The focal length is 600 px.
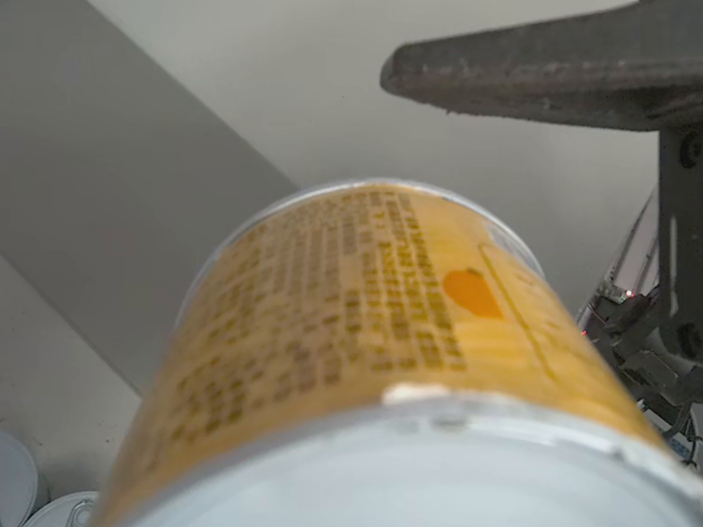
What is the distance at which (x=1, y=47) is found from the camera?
0.846ft

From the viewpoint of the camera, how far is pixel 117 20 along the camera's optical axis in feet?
0.63

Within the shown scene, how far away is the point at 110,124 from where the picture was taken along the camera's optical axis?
234 mm

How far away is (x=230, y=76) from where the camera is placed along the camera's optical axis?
0.19 metres

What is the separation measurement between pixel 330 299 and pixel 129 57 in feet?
0.54

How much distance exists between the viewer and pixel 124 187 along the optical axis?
262 mm

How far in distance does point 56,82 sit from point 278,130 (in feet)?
0.38

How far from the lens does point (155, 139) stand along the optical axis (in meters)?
0.22

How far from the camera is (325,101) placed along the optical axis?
197 millimetres

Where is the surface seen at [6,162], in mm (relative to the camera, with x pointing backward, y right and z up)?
(-352, -195, 54)

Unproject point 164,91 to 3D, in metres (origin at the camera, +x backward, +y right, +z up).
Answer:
(-0.194, -0.059, 0.052)

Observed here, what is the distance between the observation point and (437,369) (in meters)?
0.05

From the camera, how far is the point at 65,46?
22.0cm

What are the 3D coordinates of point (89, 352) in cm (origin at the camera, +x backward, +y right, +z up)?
(-48.6, -20.1, -6.4)
